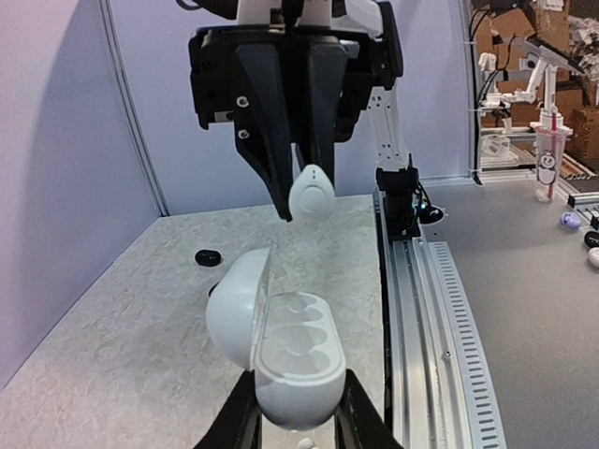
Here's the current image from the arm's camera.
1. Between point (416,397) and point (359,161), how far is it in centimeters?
67.3 centimetres.
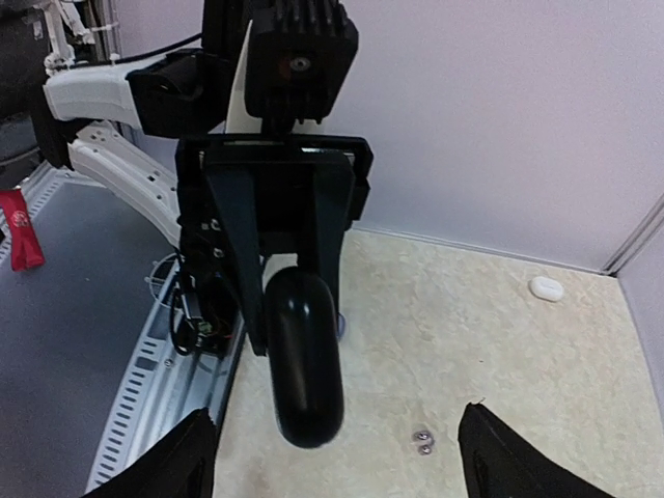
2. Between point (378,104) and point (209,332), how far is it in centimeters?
37.9 centimetres.
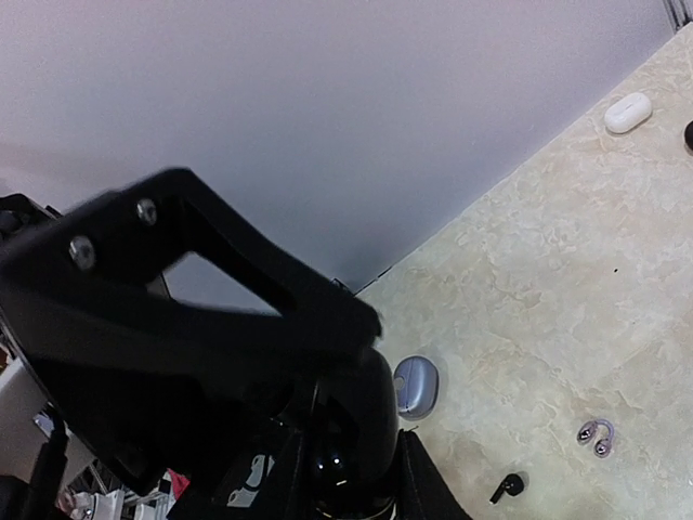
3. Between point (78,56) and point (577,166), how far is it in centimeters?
62.5 centimetres.
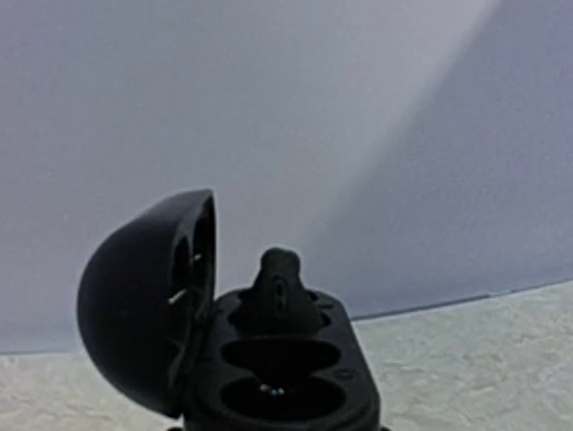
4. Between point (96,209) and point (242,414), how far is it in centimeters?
63.7 centimetres.
